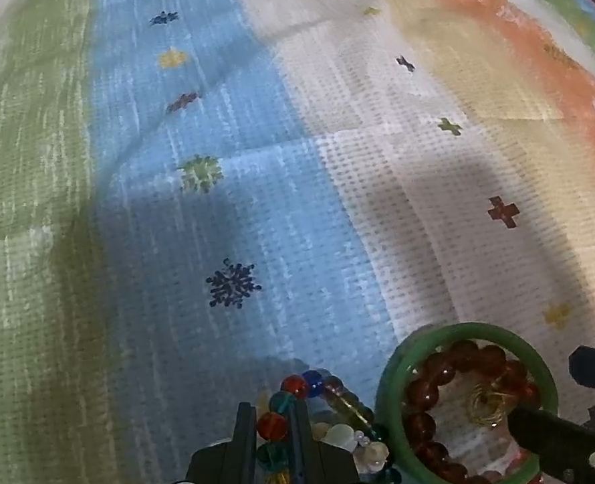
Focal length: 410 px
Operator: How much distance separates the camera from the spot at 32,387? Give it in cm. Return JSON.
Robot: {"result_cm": 13.9}
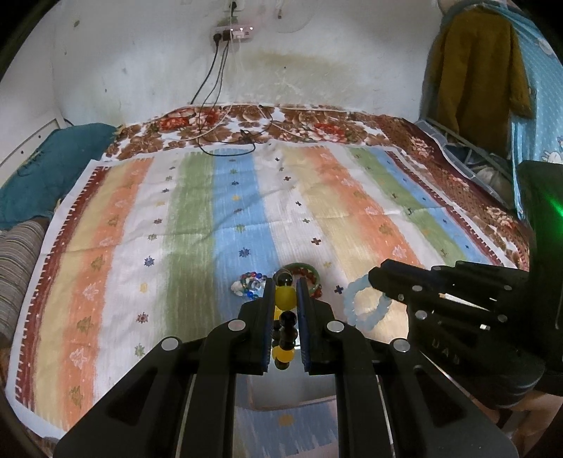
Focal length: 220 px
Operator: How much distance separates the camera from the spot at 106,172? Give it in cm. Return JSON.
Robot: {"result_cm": 54.3}
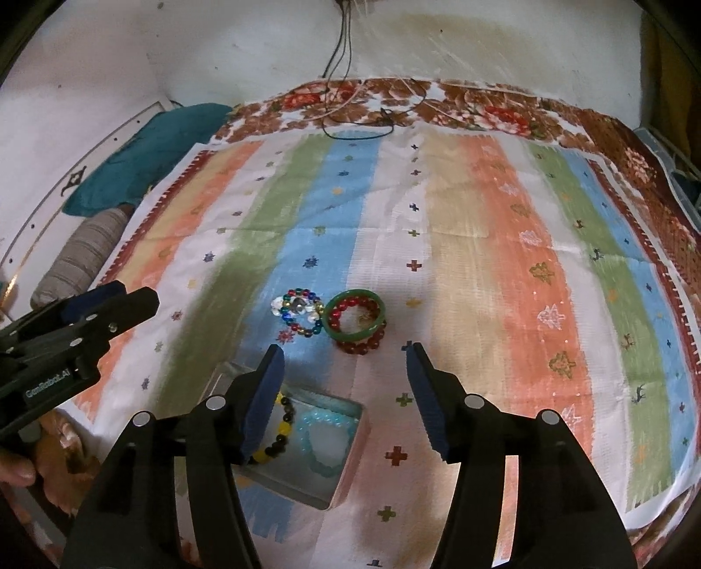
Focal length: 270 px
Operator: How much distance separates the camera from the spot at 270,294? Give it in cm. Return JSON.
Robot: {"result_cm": 34.8}
